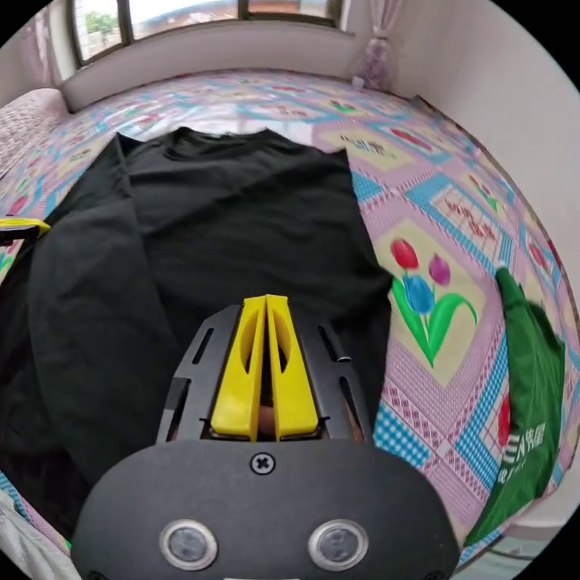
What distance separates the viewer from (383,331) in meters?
0.232

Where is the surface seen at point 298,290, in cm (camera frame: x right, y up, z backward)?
(0.9, 0.0, -23.9)

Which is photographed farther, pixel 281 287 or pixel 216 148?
pixel 216 148

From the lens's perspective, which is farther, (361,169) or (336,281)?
(361,169)

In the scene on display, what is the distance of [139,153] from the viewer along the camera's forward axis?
1.240 feet

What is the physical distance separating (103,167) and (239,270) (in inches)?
20.16

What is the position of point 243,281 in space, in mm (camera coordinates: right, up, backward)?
(-54, 11, -239)

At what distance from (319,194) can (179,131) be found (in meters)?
0.444

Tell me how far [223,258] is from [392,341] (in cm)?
23.2

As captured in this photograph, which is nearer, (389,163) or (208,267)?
(208,267)

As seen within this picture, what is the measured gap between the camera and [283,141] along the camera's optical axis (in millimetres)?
423

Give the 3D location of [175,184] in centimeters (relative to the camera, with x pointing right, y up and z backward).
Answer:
(-19.7, 19.0, -31.0)

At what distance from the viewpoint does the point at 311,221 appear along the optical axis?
0.960 feet

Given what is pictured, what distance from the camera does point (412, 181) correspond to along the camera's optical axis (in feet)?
1.368

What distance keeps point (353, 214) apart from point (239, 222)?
0.555 ft

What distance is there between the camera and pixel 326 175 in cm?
34.6

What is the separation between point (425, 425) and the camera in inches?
7.53

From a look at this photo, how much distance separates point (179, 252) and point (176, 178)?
182 mm

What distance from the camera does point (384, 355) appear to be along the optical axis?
221 millimetres

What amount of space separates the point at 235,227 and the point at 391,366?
26.7 centimetres

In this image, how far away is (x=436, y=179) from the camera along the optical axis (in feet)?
1.480
